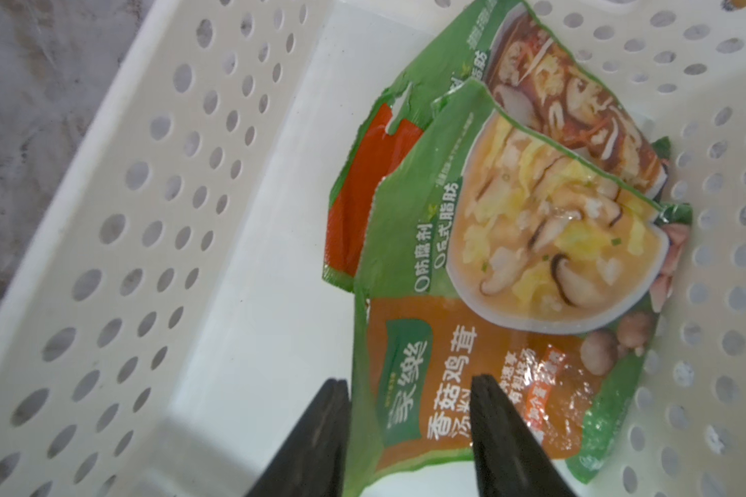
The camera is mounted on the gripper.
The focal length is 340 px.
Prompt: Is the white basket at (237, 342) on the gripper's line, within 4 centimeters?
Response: No.

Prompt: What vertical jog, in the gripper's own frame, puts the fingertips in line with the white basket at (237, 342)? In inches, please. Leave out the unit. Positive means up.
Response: -1.4

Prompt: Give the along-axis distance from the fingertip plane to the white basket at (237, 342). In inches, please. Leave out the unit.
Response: 1.9

